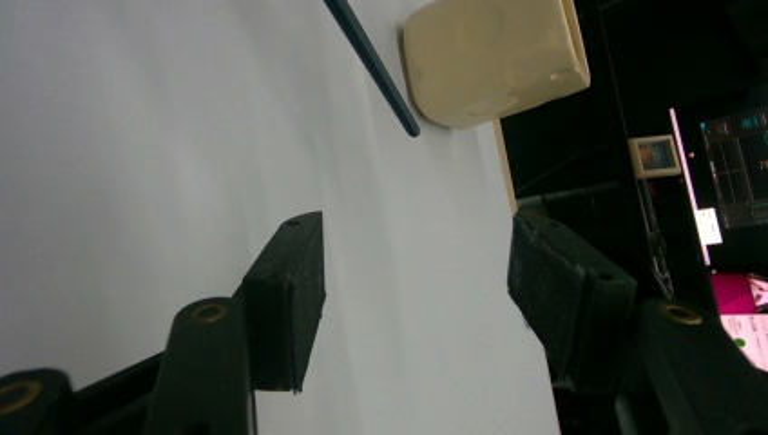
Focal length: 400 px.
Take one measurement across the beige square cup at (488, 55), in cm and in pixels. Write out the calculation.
Physical size ~ 13.5 cm
Edges: (404, 75), (580, 35)
Size in the image = sqrt((580 - 404)**2 + (75 - 35)**2) = 180 px
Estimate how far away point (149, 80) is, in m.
0.136
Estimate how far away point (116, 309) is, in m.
0.115
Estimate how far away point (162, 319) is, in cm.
12.4
